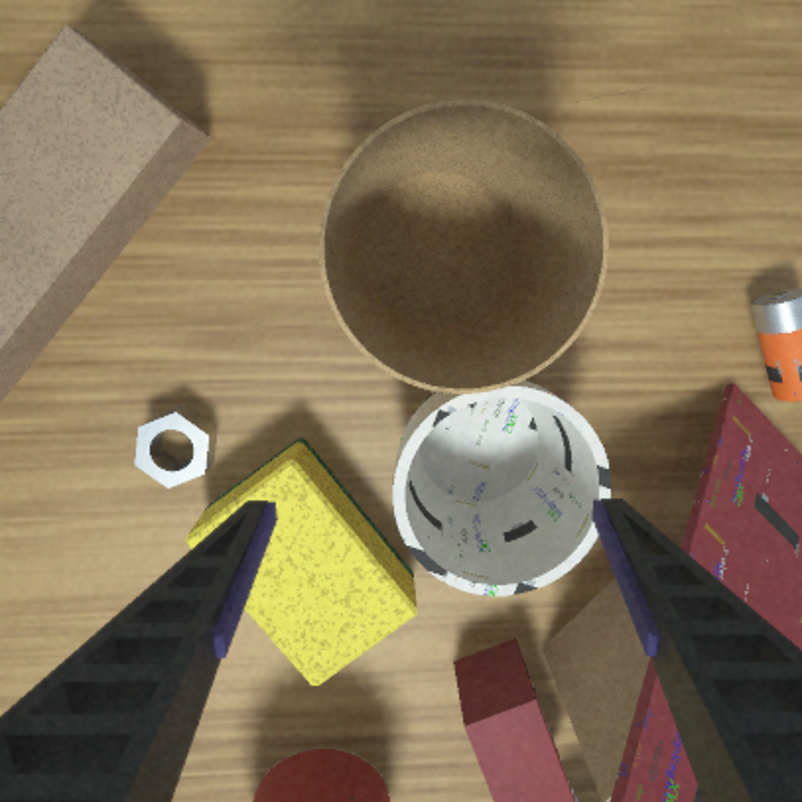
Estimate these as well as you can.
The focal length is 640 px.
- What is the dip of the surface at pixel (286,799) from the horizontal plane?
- 90°
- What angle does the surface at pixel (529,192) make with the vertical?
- 6°
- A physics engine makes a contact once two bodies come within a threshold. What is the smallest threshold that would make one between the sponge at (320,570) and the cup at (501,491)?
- 3 cm
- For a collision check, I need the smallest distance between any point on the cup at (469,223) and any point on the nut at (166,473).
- 10 cm
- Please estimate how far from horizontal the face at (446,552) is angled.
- 87°
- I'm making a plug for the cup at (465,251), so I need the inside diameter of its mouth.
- 9 cm
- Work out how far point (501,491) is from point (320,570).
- 10 cm
